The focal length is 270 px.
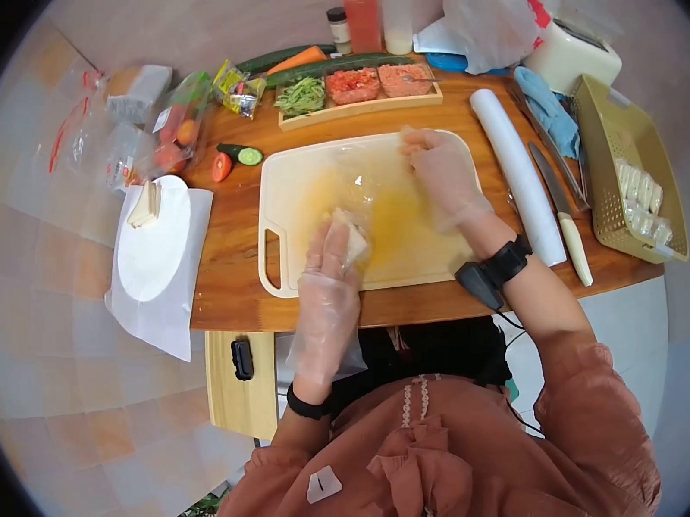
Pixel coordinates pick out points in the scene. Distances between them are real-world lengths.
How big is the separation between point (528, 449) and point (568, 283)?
27.5 centimetres

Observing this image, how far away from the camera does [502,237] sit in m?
0.262

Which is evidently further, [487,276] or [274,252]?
[274,252]

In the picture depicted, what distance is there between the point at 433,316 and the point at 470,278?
0.071 meters

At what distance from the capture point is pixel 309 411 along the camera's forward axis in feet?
0.960

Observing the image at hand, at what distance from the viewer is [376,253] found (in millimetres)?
347

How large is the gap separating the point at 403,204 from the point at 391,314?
0.491 ft

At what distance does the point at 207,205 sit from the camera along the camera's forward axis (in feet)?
1.335

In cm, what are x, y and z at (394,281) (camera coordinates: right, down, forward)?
(6.4, 2.9, 33.8)

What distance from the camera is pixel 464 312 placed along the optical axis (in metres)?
0.324

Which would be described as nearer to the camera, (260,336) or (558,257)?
(558,257)

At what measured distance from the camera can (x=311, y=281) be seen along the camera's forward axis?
0.287 m

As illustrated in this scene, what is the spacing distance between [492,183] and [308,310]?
0.312 meters

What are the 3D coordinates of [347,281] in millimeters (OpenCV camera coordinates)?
(2, 26, 305)

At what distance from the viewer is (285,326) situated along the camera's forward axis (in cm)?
35.8

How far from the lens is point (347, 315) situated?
0.290 meters

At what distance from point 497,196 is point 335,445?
385mm

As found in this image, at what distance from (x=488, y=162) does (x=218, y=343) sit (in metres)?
0.780

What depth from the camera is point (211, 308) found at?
38.6 cm

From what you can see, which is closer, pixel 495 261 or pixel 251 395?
pixel 495 261

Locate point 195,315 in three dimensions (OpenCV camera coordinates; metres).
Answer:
(-0.252, 0.093, 0.389)

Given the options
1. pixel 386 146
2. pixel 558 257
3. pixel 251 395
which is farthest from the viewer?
pixel 251 395

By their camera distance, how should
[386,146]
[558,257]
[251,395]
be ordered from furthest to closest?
[251,395]
[386,146]
[558,257]
